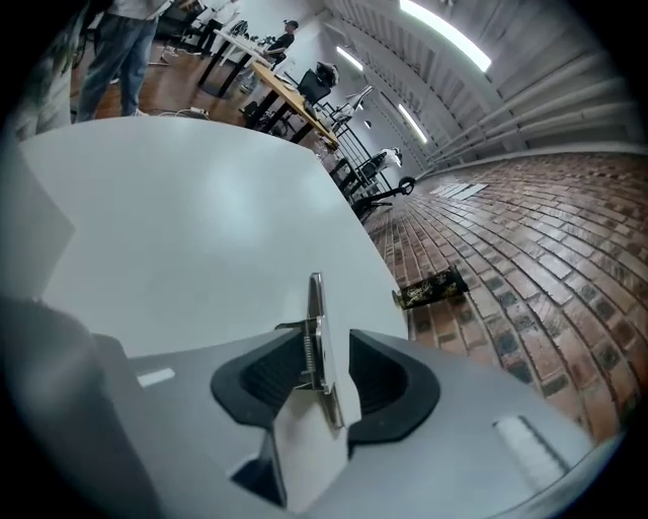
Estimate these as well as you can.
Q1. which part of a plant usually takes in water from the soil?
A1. the roots

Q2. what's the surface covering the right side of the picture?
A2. a brick wall

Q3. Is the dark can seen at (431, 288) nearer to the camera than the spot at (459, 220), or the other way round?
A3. The dark can seen at (431, 288)

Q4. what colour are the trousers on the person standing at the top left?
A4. blue

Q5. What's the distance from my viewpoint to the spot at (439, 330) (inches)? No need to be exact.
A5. 12 in

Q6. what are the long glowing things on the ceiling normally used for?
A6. they're used to light up the room.

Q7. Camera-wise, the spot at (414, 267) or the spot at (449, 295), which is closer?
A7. The spot at (449, 295)

